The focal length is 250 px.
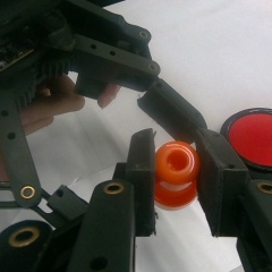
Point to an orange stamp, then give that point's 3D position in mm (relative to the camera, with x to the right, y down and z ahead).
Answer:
(174,170), at (14, 12, 88)

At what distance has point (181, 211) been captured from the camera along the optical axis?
171mm

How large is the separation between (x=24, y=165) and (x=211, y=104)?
0.617 feet

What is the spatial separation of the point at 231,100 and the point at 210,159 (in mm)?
178

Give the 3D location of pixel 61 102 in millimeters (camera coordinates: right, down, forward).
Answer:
(-48, -22, 166)

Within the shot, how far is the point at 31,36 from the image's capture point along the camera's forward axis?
11.0cm

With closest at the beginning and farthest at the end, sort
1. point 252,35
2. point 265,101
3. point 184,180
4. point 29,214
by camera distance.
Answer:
point 184,180, point 29,214, point 265,101, point 252,35

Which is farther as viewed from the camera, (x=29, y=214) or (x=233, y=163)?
(x=29, y=214)

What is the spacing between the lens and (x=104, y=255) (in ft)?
0.157

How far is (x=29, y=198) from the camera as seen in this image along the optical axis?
9.4cm

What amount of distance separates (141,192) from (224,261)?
0.106 m

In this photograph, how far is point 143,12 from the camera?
0.406 meters

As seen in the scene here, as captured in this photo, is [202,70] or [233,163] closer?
[233,163]

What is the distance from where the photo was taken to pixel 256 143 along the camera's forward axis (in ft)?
0.602

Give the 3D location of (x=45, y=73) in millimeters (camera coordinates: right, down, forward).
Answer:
(-44, -31, 125)

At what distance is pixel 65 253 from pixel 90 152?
0.164 meters

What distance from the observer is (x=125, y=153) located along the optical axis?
0.709 feet

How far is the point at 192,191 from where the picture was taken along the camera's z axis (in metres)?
0.092
